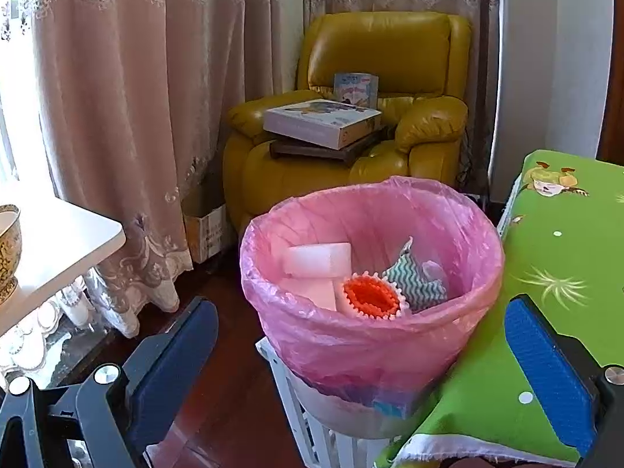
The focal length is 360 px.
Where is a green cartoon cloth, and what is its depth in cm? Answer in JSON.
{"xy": [571, 226], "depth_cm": 39.9}
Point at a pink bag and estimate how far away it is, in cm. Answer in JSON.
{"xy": [375, 364], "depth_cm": 24.0}
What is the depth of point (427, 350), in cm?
23.9
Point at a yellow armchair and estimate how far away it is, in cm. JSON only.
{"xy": [416, 54], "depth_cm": 151.4}
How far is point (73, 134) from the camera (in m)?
0.694
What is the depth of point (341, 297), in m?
0.362
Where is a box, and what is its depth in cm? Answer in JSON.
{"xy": [352, 88], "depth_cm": 145.6}
